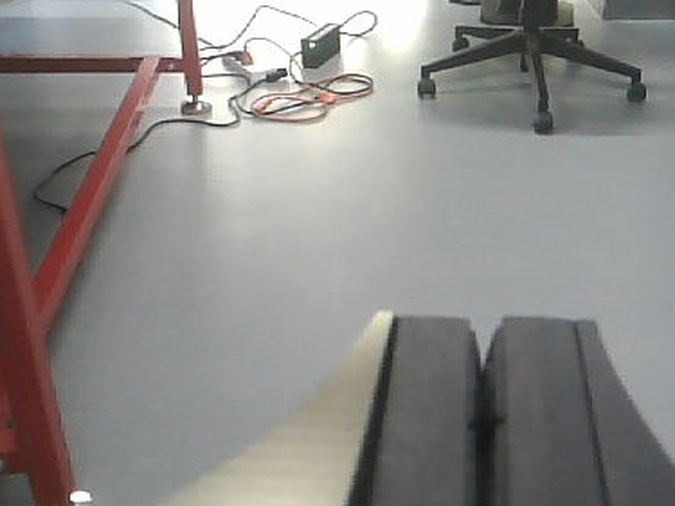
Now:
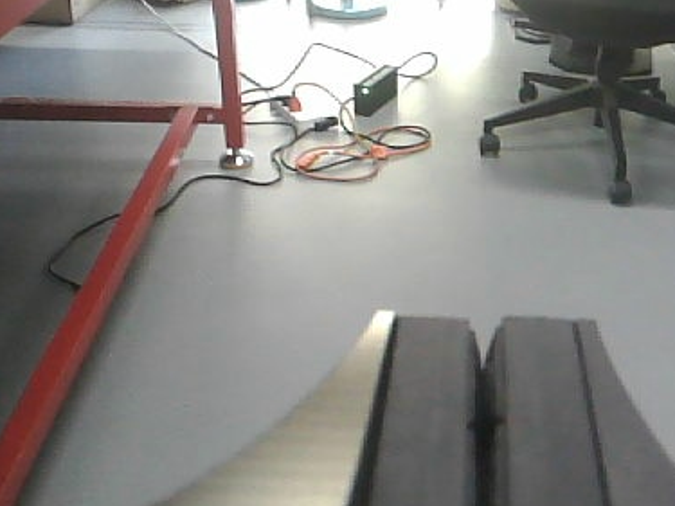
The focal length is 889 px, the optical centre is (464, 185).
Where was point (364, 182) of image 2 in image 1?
[315, 122]
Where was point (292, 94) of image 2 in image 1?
[244, 49]
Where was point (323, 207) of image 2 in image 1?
[279, 144]
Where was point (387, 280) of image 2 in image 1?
[340, 201]
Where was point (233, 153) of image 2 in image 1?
[193, 100]
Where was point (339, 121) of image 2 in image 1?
[289, 72]
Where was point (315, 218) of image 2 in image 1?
[274, 152]
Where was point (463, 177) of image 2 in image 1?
[404, 116]
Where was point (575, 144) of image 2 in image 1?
[504, 87]
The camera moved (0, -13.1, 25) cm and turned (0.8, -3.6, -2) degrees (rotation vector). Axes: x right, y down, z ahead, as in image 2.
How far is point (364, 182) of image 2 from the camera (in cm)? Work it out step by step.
In image 1: (315, 122)
Lens distortion: small
Without the rotation = (315, 122) rotated by (-0.8, 3.6, 2) degrees = (374, 131)
Shift in y = 131 - 182 = -51 px
Pixels from centre = 131 - 185 = -54 px
Depth = (focal length × move down - pixels from centre × move ahead) / shift = (889 × (-13.1) - (-54) × 25) / (-51) = (-11645.9 - (-1350)) / (-51) = -10295.9 / (-51) = 201.9 cm
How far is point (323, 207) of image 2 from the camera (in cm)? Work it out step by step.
In image 1: (279, 144)
Lens distortion: small
Without the rotation = (279, 144) rotated by (-0.8, 3.6, 2) degrees = (338, 151)
Shift in y = 151 - 207 = -56 px
Pixels from centre = 151 - 185 = -34 px
Depth = (focal length × move down - pixels from centre × move ahead) / shift = (889 × (-13.1) - (-34) × 25) / (-56) = (-11645.9 - (-850)) / (-56) = -10795.9 / (-56) = 192.8 cm
